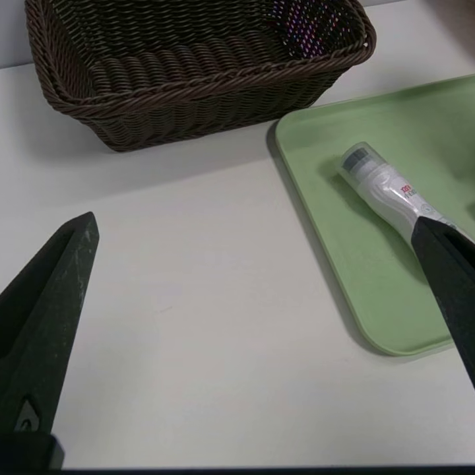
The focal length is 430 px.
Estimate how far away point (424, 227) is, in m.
0.117
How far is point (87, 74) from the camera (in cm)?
47.1
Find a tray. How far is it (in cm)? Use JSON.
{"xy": [425, 123], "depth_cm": 46.2}
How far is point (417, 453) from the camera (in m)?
0.310
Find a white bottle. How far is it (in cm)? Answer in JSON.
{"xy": [380, 185], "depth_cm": 37.9}
